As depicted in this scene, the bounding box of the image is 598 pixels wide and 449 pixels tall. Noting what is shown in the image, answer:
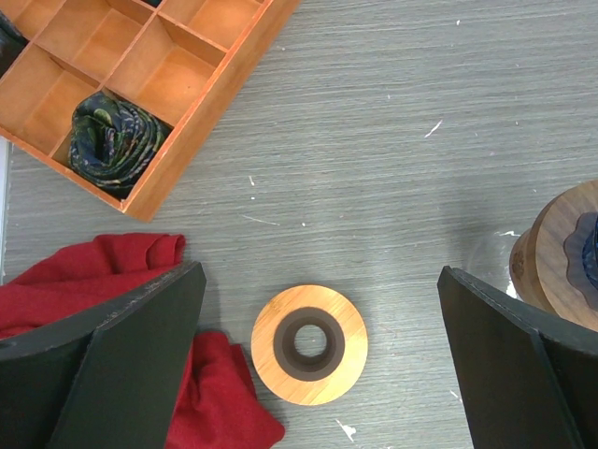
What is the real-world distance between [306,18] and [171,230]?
261mm

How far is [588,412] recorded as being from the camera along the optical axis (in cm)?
6.2

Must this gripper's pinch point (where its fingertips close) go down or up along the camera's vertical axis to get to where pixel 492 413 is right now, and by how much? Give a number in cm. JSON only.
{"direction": "down", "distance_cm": 2.9}

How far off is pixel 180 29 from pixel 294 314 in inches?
11.20

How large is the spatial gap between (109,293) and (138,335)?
0.275 metres

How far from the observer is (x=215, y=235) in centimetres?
39.2

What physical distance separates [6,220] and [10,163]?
5.9 centimetres

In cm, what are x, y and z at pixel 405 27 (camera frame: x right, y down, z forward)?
(11.2, -20.7, 41.7)

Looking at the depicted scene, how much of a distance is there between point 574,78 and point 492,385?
419 millimetres

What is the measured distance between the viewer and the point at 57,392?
0.235 feet

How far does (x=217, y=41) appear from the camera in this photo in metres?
0.426

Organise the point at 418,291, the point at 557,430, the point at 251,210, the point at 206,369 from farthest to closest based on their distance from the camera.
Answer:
the point at 251,210 → the point at 418,291 → the point at 206,369 → the point at 557,430

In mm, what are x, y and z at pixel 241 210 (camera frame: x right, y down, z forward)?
(-55, -14, 395)

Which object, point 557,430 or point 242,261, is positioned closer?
point 557,430

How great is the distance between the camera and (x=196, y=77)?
421 millimetres

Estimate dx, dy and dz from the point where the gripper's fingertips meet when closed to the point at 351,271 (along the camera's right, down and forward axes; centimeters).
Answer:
(4.2, 2.5, 22.6)

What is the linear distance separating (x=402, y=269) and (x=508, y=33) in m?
0.274

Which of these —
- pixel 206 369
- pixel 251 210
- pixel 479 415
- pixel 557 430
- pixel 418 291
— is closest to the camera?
pixel 557 430

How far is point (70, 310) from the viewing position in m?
0.339

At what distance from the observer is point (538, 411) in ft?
0.252

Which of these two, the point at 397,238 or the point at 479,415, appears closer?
the point at 479,415

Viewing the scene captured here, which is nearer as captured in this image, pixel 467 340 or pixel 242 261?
pixel 467 340

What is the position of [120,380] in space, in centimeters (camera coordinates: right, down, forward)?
(-4.0, 3.5, 9.3)

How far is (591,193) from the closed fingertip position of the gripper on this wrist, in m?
0.189

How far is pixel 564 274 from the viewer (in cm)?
22.1

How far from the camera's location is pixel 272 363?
34.2 cm

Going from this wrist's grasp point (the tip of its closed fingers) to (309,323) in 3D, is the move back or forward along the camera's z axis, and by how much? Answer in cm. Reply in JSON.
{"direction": "forward", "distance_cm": 20.9}
